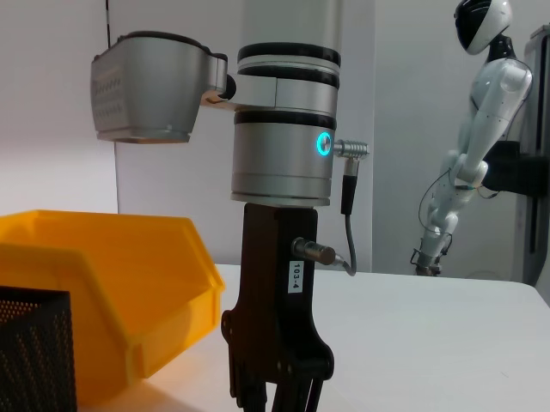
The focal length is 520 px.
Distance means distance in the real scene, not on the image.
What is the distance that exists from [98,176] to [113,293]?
0.34m

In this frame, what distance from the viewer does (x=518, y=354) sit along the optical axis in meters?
0.46

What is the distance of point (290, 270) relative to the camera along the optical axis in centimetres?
27.2

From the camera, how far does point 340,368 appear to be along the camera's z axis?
0.44 meters

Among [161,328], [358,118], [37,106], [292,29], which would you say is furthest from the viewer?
[358,118]

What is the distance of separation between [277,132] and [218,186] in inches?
21.29

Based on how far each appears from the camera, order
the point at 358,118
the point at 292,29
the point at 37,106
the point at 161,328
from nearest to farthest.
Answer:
the point at 292,29 → the point at 161,328 → the point at 37,106 → the point at 358,118

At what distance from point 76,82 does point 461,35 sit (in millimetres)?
1511

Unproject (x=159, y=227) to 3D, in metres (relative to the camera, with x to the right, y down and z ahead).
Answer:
(-0.099, 0.017, 0.472)

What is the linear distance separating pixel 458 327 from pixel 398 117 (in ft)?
6.36

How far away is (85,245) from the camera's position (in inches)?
19.80

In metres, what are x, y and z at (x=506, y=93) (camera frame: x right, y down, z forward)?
(0.746, -0.363, 1.661)

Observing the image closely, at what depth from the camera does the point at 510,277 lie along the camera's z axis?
2.03 meters

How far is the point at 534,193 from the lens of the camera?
5.867 ft

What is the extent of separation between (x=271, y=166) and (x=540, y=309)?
44.1 centimetres

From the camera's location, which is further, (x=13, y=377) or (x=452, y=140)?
(x=452, y=140)

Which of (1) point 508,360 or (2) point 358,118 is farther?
(2) point 358,118

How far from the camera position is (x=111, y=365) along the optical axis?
13.75 inches

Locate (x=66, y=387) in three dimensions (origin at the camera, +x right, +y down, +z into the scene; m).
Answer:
(-0.114, 0.101, 0.298)

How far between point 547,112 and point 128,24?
1.53 meters

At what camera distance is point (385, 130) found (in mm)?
2361

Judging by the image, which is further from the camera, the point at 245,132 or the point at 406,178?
the point at 406,178

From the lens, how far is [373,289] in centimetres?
64.3
